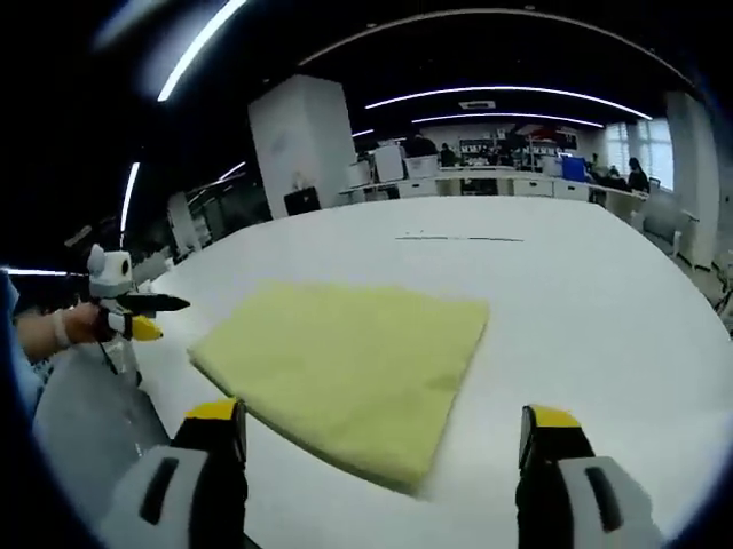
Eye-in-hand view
100 centimeters: is the white pillar at (299,143) farther than that from the camera? Yes or no?
Answer: Yes
Check whether the distance from the camera to the spot at (493,343) is below 10 centimeters. Yes or no?
Answer: No
What's the depth to the spot at (363,460) (cm)?
Answer: Approx. 13.8 centimeters
Need depth of the spot at (489,271) from the camera. (Unit: cm)
Answer: Approx. 32.8 centimeters
What's farther from the viewpoint: the spot at (347,135) or the spot at (513,208)?
Answer: The spot at (347,135)
The spot at (302,227) — depth (cm)?
Answer: Approx. 91.7 centimeters
Distance of the spot at (191,222) from the lens (cm)?
Answer: Approx. 440.1 centimeters
